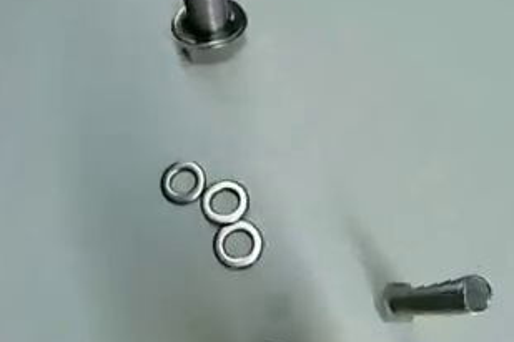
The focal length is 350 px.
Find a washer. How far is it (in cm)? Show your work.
Pixel: (217, 218)
Opposite edges: (202, 203), (248, 203)
Apparent size = 248 - 202 = 46 px
Actual size ≈ 1.9 cm
Distance from the camera = focal length * actual size / apparent size = 350 * 1.9 / 46 = 14.5 cm
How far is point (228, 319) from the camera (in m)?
0.127
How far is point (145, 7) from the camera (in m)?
0.177
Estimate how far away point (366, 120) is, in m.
0.150
